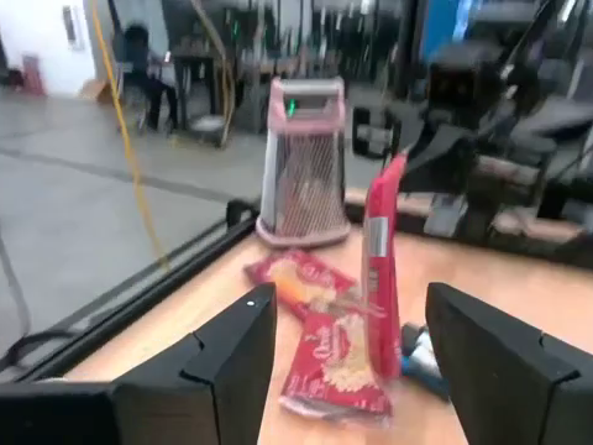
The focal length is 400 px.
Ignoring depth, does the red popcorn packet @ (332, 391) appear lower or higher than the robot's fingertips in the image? lower
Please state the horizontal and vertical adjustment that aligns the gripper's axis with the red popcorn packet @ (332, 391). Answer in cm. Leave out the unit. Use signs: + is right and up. [1, -22]
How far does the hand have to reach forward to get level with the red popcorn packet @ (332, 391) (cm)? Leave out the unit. 20
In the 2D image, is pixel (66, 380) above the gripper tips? no
